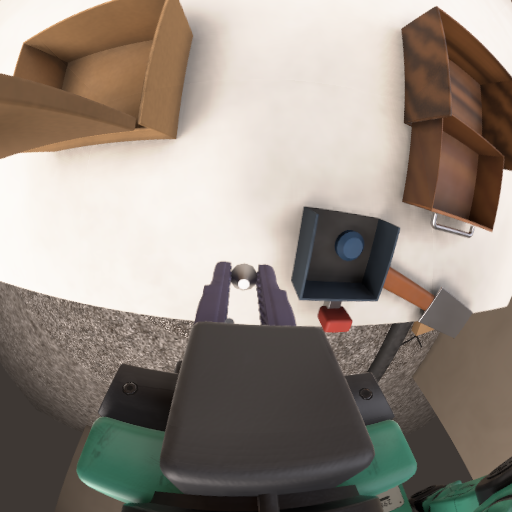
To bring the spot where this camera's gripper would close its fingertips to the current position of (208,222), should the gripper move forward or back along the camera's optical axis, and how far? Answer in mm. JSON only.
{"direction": "forward", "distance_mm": 69}

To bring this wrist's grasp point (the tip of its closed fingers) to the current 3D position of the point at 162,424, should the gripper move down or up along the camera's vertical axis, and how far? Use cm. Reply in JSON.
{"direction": "down", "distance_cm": 2.7}

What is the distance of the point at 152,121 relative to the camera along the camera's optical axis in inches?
5.33

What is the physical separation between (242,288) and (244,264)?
1.8cm

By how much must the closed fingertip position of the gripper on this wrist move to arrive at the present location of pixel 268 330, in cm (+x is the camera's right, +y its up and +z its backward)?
(1.2, -0.4, 12.0)

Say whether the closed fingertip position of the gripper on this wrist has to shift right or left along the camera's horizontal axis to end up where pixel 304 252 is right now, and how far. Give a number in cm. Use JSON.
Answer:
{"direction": "right", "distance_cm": 5.7}

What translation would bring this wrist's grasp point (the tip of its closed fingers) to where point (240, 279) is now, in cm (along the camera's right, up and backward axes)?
(-0.2, -0.3, 1.3)

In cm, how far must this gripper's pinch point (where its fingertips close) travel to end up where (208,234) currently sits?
9.3

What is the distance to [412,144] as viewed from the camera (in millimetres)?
203

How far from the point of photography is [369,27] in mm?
150

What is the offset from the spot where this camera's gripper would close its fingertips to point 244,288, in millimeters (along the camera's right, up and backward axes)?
(1, -10, 11)

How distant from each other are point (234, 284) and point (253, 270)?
0.017 m

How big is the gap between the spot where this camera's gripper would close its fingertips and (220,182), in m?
0.107

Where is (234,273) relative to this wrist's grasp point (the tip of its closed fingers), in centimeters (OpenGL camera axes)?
(-0.6, 0.0, 0.9)

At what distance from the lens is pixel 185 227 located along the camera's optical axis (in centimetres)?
23.7

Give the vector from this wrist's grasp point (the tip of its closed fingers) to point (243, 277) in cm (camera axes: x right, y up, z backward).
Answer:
(0.0, -0.2, 1.3)

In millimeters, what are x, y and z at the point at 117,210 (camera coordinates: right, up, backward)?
(-160, 53, -224)

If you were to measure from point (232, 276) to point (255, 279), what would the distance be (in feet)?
0.055

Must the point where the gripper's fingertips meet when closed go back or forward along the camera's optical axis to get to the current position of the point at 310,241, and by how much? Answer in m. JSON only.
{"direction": "forward", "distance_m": 0.037}

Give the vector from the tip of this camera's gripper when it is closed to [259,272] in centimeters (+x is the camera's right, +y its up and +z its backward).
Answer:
(1.1, 0.2, 1.4)
